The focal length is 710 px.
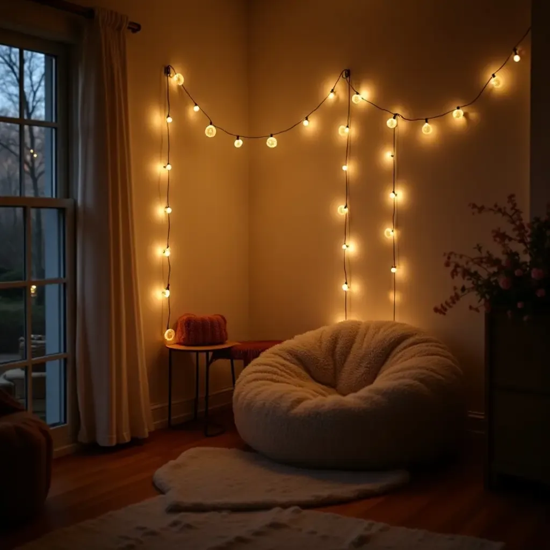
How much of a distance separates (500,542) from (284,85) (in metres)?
3.17

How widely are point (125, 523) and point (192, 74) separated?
2.77 meters

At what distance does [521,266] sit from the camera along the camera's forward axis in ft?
9.68

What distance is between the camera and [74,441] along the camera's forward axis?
3.71m

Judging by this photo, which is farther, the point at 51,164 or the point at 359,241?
the point at 359,241

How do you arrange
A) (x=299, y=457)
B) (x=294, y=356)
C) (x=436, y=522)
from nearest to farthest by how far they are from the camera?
(x=436, y=522)
(x=299, y=457)
(x=294, y=356)

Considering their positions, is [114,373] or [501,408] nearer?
[501,408]

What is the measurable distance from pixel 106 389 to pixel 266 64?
7.94 ft

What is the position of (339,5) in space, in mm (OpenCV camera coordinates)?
(399, -1662, 4371)

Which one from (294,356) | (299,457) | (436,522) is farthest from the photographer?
(294,356)

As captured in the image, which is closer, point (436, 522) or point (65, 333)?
point (436, 522)

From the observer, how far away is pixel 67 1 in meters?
3.55

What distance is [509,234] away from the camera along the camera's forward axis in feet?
12.3

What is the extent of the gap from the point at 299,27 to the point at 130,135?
143 centimetres

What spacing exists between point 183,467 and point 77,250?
123 cm

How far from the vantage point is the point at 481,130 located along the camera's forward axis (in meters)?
3.85

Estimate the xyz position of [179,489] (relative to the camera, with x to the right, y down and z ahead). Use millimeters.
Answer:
(-407, 909, 3014)

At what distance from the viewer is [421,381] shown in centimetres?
334

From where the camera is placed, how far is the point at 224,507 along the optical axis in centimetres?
282

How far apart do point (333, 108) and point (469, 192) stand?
105 centimetres

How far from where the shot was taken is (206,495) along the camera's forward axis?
2.94 m

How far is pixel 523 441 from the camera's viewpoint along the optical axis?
301cm

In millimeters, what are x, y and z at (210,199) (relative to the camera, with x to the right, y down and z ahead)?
(-415, -483, 4547)
